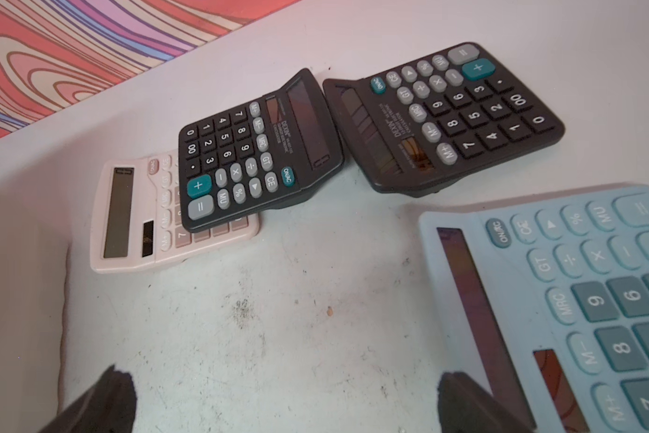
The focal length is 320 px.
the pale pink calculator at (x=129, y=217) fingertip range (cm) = 26.7
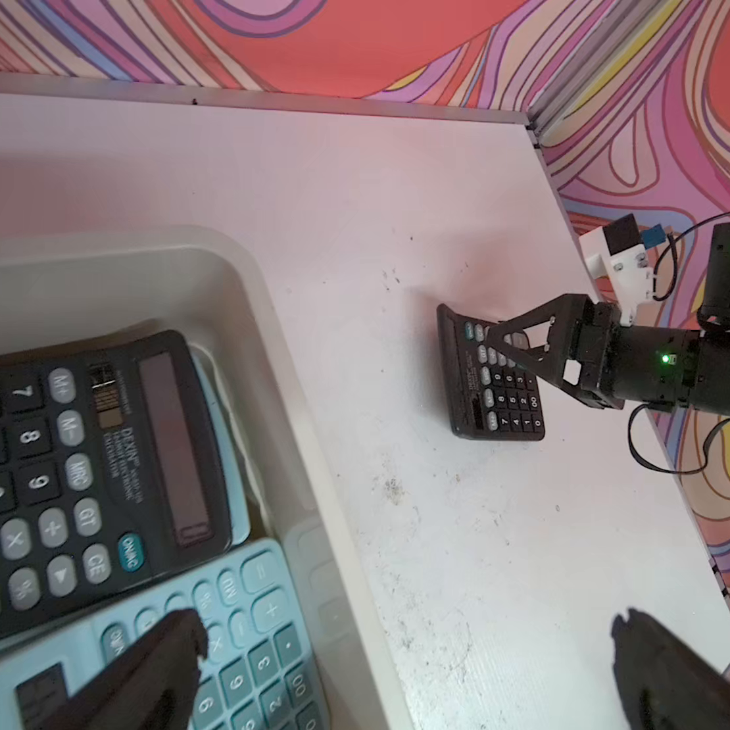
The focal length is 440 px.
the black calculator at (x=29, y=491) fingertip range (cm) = 20.8
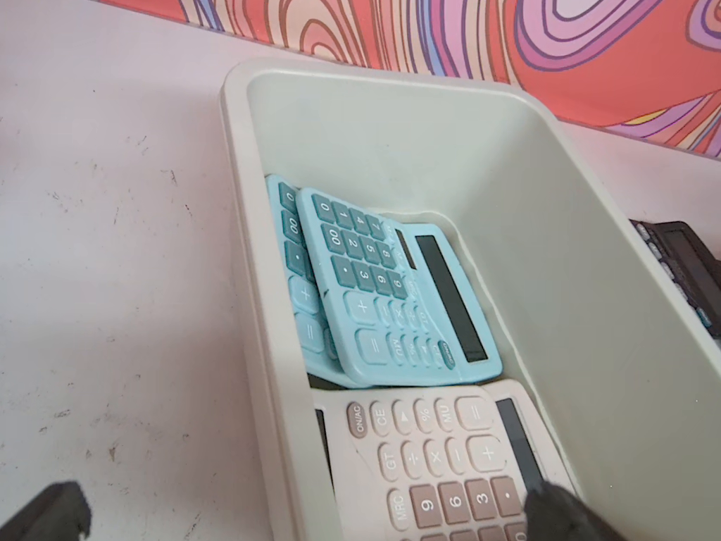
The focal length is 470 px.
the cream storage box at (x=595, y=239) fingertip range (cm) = 24.8
